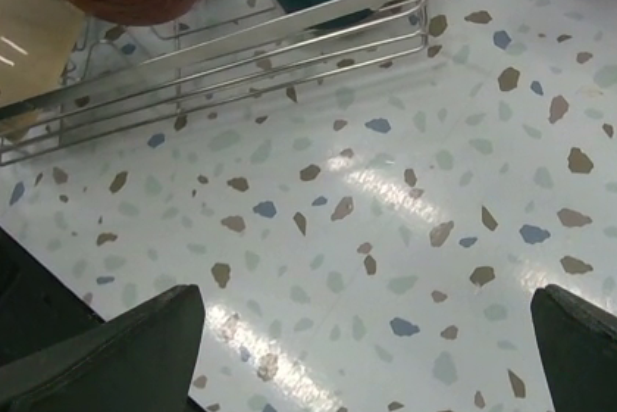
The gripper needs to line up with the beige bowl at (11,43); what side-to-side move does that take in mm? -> left by 241 mm
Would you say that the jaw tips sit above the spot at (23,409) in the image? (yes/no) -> yes
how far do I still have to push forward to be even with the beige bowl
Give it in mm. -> 260 mm
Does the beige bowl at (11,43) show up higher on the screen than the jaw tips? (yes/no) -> yes
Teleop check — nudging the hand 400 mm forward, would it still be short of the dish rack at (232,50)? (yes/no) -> no
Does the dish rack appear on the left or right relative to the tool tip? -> left
